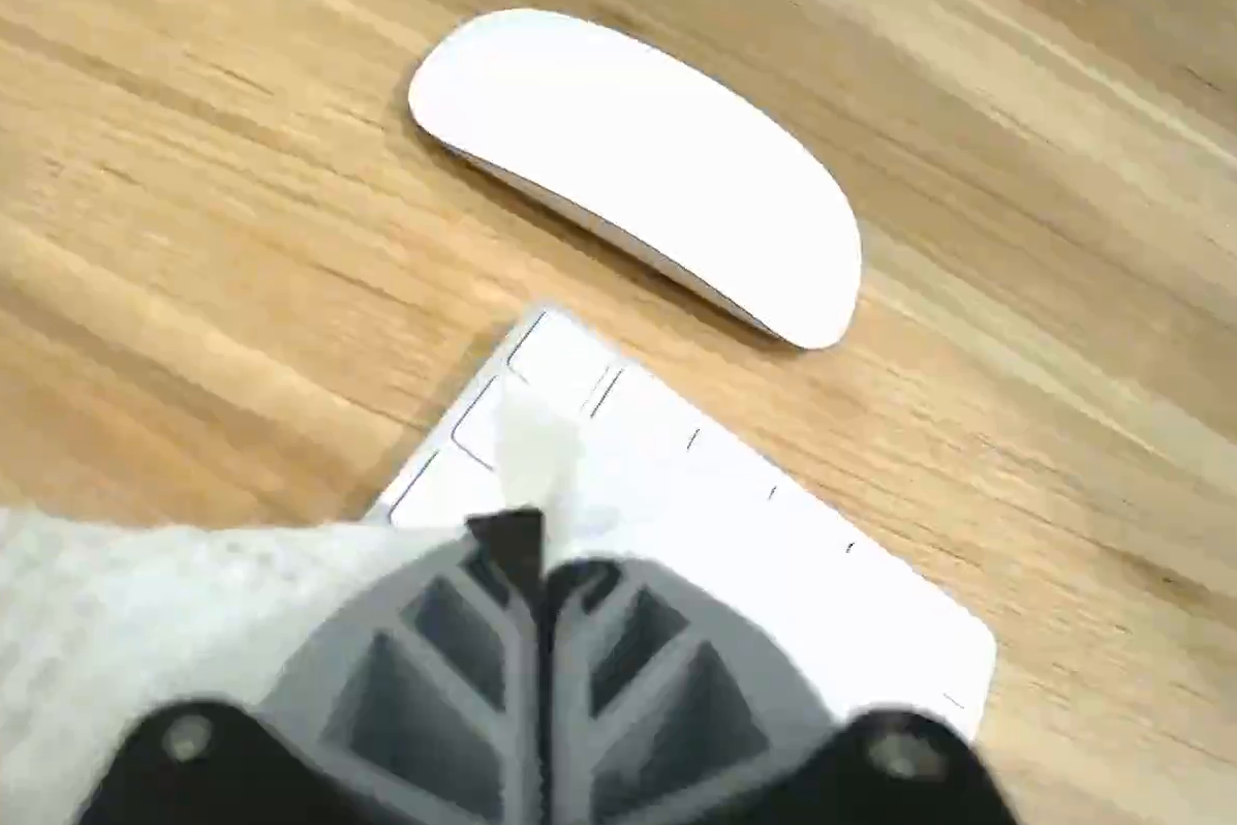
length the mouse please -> approximately 111 millimeters
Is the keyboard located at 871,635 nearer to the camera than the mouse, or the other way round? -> the keyboard
